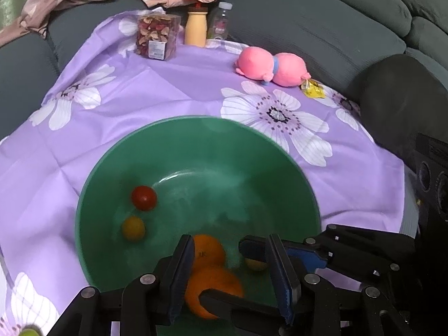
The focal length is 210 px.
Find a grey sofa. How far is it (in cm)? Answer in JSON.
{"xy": [318, 21], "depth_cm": 43.9}
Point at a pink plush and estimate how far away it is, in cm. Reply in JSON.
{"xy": [272, 67], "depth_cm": 42.2}
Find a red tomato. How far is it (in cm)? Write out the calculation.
Position in the image: (144, 198)
Edges: (144, 185), (144, 211)
Apparent size = 211 − 185 = 26 px
Real size ≈ 2.7 cm
Depth = focal length × real size ÷ apparent size = 210 × 2.7 ÷ 26 = 21.8 cm
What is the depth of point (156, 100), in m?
0.31
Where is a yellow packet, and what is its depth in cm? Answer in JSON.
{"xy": [313, 89], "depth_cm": 49.4}
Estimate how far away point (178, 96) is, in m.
0.33
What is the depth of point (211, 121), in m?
0.21
